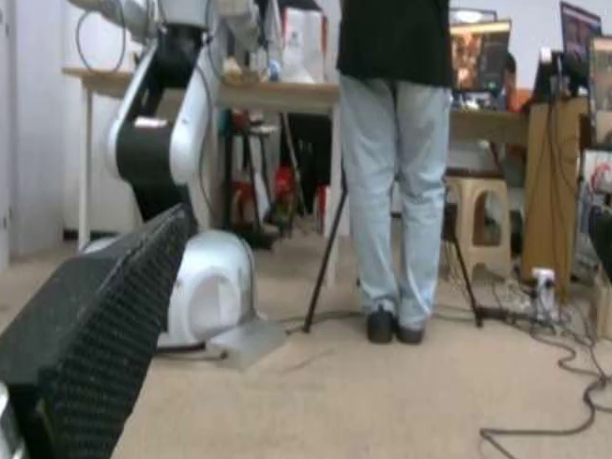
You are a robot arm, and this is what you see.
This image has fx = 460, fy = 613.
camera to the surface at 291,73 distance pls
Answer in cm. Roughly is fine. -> approx. 230 cm
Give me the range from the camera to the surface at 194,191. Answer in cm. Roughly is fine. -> approx. 162 cm
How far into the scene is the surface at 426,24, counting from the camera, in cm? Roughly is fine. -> approx. 142 cm
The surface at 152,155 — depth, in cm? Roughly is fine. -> approx. 146 cm
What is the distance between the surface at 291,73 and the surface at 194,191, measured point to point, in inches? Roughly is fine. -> approx. 35 in
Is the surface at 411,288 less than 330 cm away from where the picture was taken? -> yes
